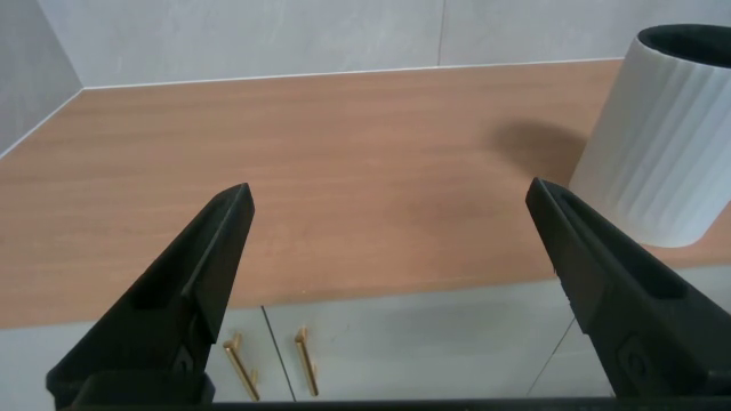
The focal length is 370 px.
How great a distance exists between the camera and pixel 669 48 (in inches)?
14.92

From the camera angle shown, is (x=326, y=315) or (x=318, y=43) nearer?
(x=326, y=315)

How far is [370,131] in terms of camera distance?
0.626 metres

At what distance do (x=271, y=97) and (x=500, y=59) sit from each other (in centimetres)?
54.1

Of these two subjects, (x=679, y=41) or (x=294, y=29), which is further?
(x=294, y=29)

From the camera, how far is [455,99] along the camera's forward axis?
0.729 meters

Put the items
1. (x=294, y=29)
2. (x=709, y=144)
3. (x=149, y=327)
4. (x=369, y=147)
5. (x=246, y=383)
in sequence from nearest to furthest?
(x=149, y=327) → (x=709, y=144) → (x=246, y=383) → (x=369, y=147) → (x=294, y=29)

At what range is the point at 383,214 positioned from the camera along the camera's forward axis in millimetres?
463

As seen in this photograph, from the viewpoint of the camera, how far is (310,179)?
52.2 cm

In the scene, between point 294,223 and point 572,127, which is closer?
point 294,223

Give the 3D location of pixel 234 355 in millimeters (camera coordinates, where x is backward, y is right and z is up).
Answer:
(-419, -150, -169)

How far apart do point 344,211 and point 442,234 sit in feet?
0.409

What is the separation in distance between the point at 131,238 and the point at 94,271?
0.054m

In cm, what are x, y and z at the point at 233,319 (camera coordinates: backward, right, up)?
(-38.6, -14.0, -11.7)

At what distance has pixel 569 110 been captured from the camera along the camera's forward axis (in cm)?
69.3

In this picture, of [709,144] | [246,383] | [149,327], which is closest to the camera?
[149,327]

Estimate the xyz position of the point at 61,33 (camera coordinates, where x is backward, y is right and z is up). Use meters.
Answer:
(-0.708, -0.597, 0.342)

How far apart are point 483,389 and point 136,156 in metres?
0.706

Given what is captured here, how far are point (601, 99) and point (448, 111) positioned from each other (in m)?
0.320

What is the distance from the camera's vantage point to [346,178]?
52.2 centimetres

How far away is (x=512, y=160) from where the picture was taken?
559mm

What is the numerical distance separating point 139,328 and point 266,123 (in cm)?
61.9

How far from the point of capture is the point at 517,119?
2.171 feet
